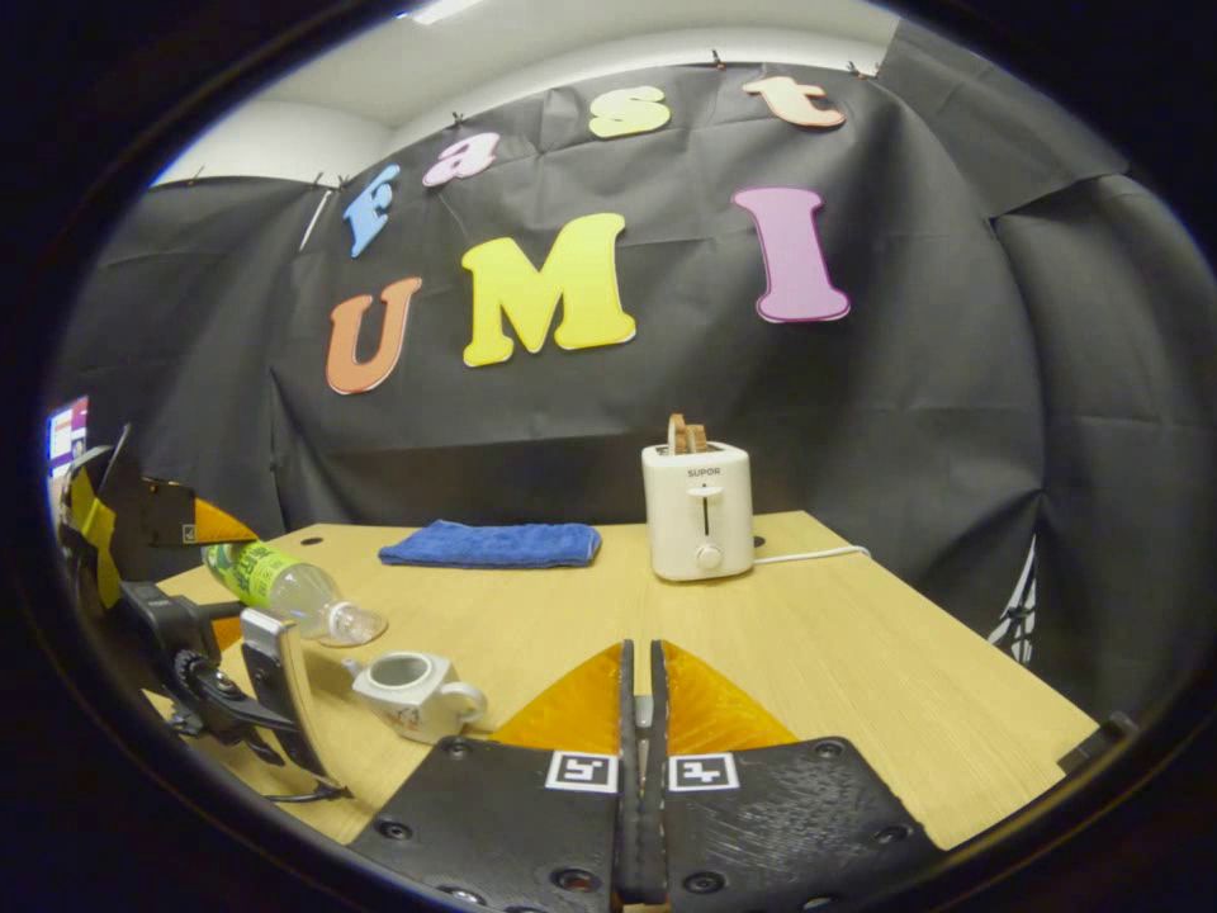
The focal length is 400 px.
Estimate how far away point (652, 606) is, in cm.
40.8
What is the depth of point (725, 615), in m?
0.37
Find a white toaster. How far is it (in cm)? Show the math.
Location: (699, 483)
Edge pixels: (646, 514), (750, 507)
Span in the image = sqrt((750 - 646)**2 + (514 - 507)**2) = 104 px
Real span ~ 12.1 cm
Depth = focal length * real span / span in the image = 400 * 12.1 / 104 = 46.5 cm
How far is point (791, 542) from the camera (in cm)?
55.9
